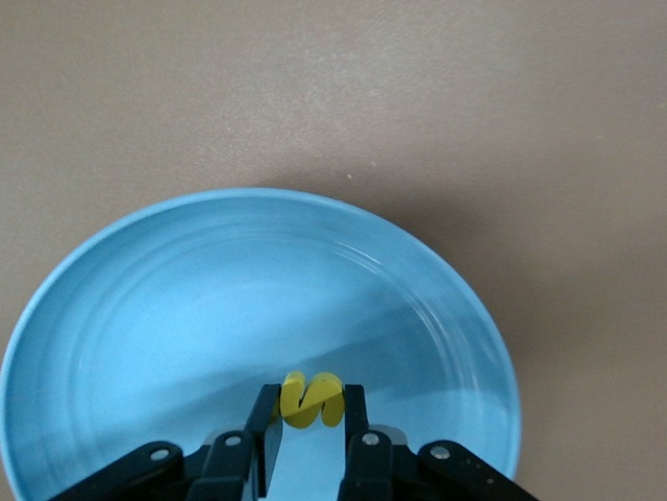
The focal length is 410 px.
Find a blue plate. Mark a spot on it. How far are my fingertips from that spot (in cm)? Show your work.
Where the fingertips would meet: at (311, 408), depth: about 16.4 cm
Blue plate: at (126, 314), depth: about 16.3 cm
Forward = object depth - fingertip depth = 16.3 - 16.4 = -0.1 cm
Right of the fingertips: about -7.5 cm
Down from the fingertips: about -3.8 cm
Straight-line distance = sqrt(forward^2 + right^2 + down^2) = sqrt((-0.1)^2 + (-7.5)^2 + (-3.8)^2) = 8.4 cm
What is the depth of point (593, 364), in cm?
17.6
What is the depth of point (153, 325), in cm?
16.5
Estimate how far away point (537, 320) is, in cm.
17.1
